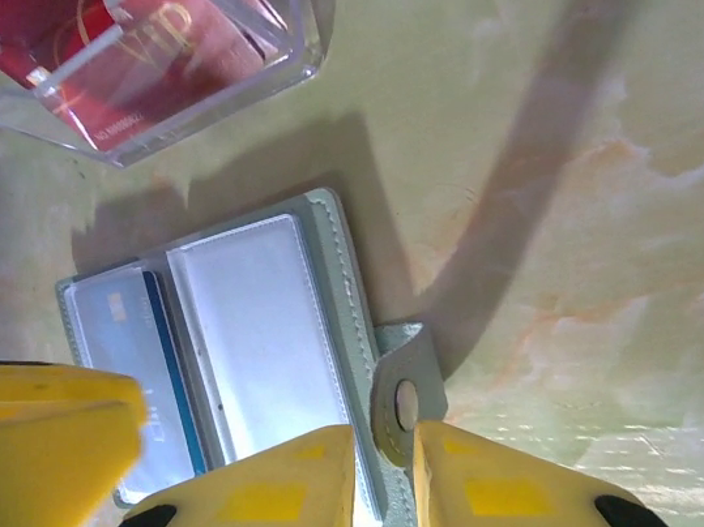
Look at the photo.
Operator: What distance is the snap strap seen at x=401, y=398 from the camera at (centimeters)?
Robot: In camera coordinates, the snap strap seen at x=401, y=398 has a depth of 10.8 cm.
